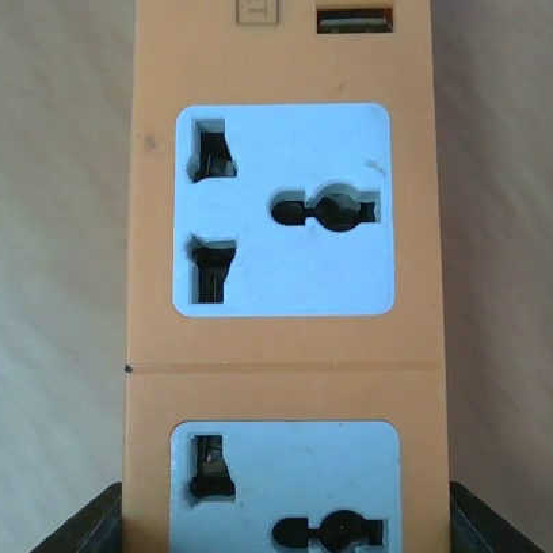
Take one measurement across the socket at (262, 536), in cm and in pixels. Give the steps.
True size ~ 3.3 cm
Edge pixels: (170, 536), (400, 536)
Size in pixels = 400 - 170 = 230 px
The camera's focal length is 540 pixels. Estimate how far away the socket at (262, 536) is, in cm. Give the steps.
Distance from the camera = focal length * true size / size in pixels = 540 * 3.3 / 230 = 7.7 cm
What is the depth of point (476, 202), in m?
0.11
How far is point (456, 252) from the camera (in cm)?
11.3
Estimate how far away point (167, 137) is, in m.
0.08
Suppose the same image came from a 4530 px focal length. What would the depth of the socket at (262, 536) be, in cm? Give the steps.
Distance from the camera = focal length * true size / size in pixels = 4530 * 3.3 / 230 = 65.0 cm
